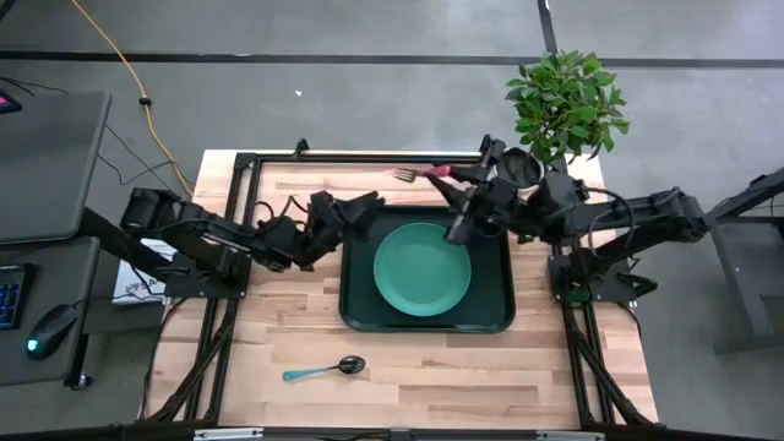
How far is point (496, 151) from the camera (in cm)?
61.1
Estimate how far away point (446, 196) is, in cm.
64.1
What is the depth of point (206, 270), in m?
0.891
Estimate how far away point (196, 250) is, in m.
0.824
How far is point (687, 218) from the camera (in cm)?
64.3
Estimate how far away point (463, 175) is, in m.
0.616
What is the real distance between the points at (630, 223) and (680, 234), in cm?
10.4
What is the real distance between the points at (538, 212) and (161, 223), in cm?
64.8
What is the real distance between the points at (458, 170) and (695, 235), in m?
0.438
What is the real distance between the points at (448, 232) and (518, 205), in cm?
11.9
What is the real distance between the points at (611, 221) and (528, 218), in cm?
14.9
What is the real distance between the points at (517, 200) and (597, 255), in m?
0.385
